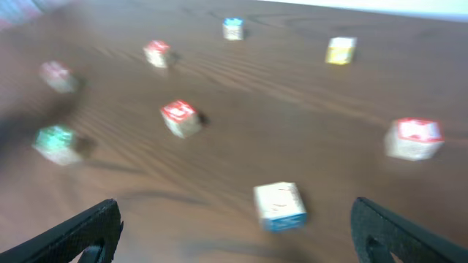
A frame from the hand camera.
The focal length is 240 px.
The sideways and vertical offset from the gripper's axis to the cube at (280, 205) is 41 millimeters to the right and 71 millimeters down.
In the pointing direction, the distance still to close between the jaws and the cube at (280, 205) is 85 millimeters.
